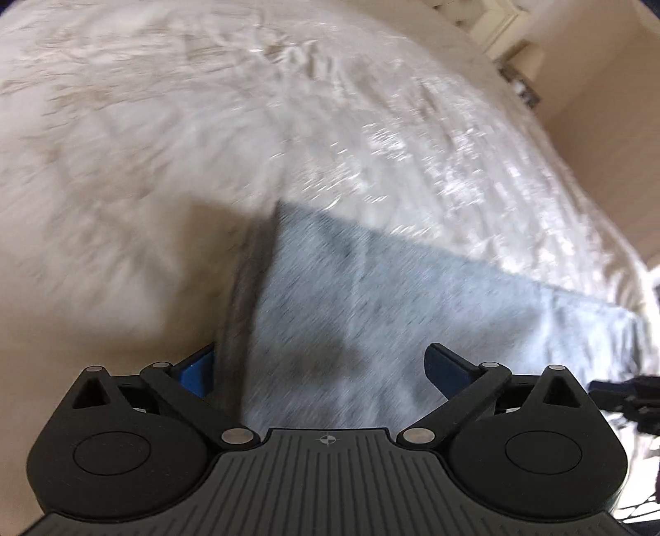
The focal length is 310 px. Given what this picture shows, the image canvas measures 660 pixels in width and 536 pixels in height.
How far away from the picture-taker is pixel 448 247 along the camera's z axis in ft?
0.73

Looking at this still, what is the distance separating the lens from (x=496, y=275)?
227 mm

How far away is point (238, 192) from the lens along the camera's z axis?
0.15 meters

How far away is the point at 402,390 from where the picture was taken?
14.4 cm

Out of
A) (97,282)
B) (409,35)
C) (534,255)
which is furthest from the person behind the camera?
(409,35)

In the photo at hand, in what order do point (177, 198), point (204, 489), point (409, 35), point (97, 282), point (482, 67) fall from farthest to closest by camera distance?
point (482, 67) → point (409, 35) → point (177, 198) → point (97, 282) → point (204, 489)

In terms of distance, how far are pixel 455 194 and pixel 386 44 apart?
427mm

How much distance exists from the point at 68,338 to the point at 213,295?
6.5cm

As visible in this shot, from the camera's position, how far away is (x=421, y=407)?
0.479 feet

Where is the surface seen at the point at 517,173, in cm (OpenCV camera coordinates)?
(31.9, -17.6, 43.0)

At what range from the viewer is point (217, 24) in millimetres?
245

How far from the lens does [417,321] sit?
0.16 metres

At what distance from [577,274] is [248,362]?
521 millimetres

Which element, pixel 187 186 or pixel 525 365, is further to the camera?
pixel 525 365

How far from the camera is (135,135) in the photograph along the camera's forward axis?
0.444 ft

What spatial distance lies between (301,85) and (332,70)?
7.9 centimetres

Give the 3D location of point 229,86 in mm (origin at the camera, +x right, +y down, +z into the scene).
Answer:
(-76, -147, 195)

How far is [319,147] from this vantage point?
20.1 cm

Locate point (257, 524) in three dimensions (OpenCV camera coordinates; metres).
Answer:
(-0.012, 0.041, 0.038)

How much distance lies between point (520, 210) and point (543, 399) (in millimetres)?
365

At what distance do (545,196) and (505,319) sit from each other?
0.42m

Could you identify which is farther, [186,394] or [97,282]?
[97,282]

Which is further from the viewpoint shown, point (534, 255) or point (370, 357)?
point (534, 255)
